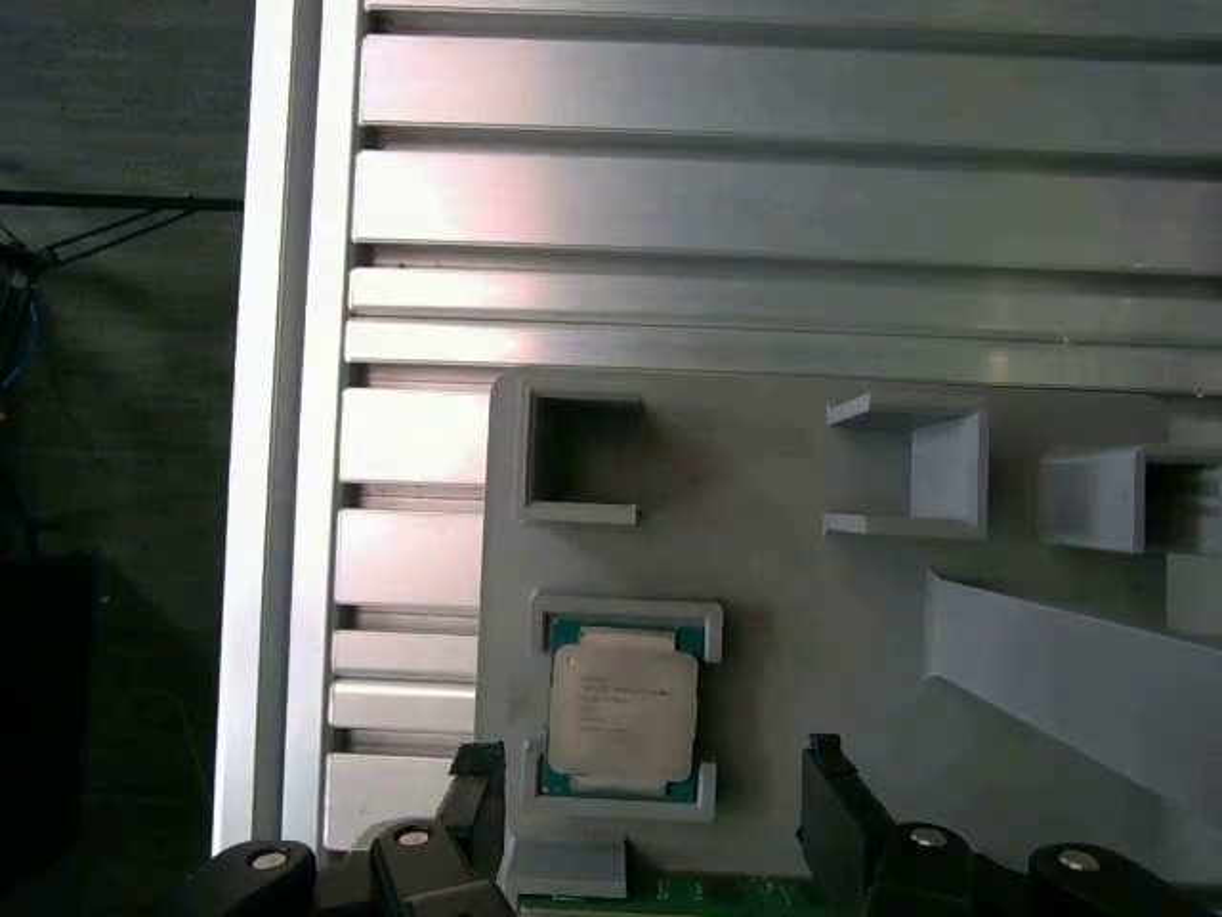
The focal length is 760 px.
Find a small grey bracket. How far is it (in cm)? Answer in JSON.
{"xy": [1169, 497], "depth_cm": 21.8}
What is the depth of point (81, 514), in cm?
110.6
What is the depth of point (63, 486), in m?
1.109
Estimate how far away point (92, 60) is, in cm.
114.9
